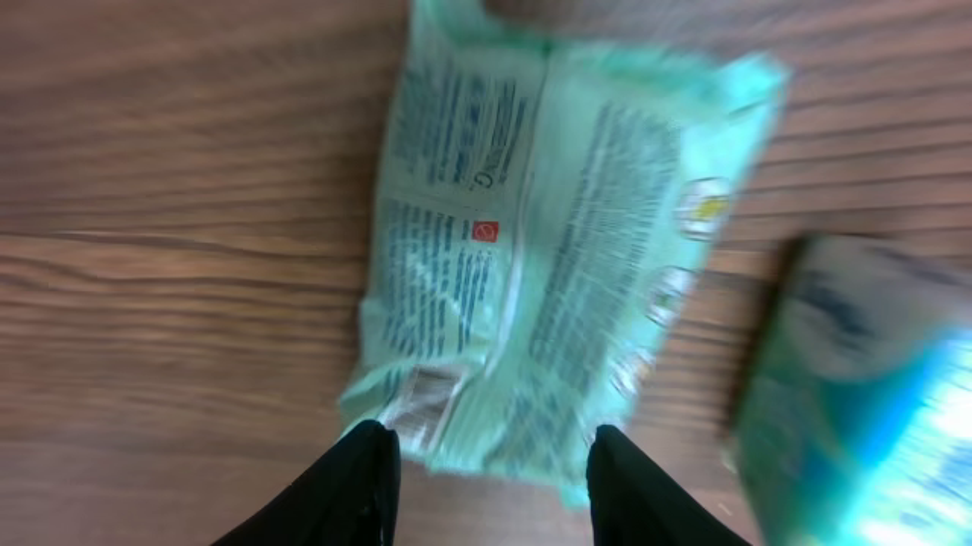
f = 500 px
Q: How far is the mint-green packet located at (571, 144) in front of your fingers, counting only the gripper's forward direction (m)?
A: Estimated 0.045 metres.
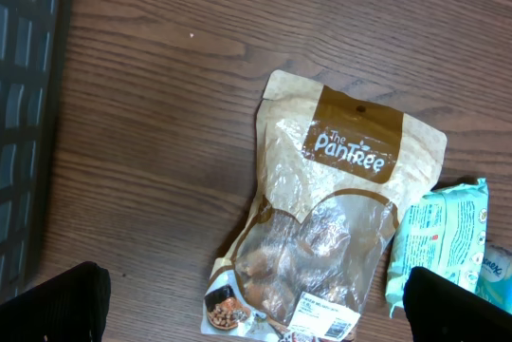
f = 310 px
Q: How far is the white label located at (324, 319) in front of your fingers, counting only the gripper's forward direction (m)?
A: Estimated 0.100 metres.
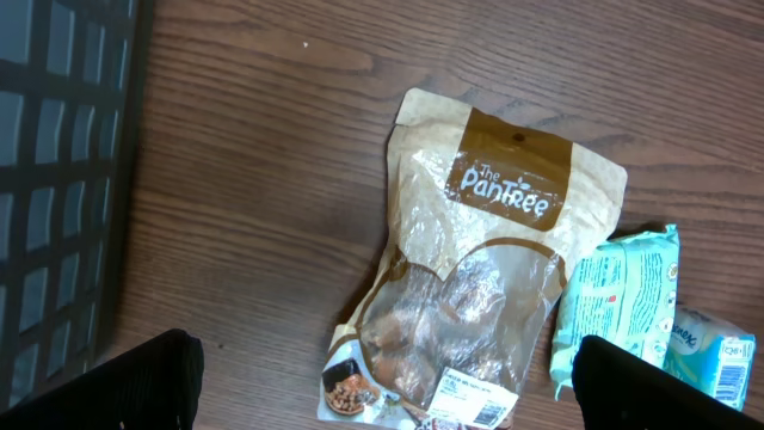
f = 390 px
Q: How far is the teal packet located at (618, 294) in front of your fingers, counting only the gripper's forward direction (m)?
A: Estimated 0.135 metres.
